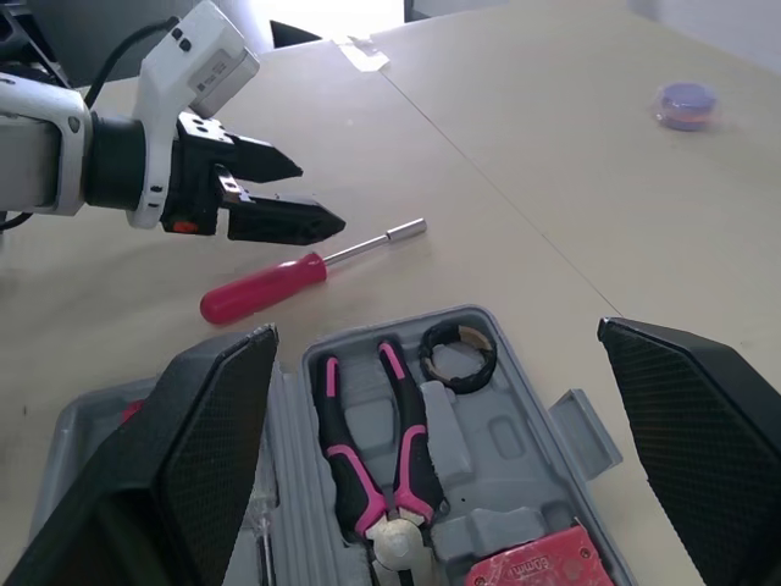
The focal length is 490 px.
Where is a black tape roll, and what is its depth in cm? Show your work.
Location: (448, 332)
Endpoints: (421, 339), (492, 374)
Size in pixels = sqrt((492 - 421)^2 + (374 - 339)^2) = 79 px
Actual size: about 4.5 cm
Distance = focal length * actual size / size in pixels = 490 * 4.5 / 79 = 27.9 cm
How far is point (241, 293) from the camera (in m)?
0.313
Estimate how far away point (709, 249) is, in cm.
34.8
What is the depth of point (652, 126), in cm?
46.9
